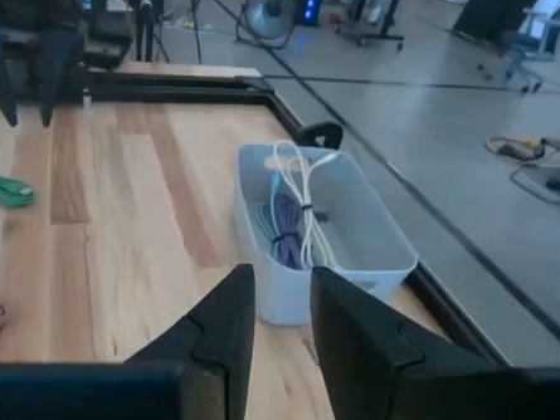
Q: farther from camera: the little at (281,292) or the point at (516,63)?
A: the point at (516,63)
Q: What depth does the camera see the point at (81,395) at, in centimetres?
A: 3.4 cm
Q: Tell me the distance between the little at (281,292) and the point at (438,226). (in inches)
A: 85.5 in
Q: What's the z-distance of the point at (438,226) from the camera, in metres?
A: 2.333 m
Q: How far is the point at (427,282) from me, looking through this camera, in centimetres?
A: 45.7 cm
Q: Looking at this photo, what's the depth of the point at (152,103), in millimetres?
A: 691 mm
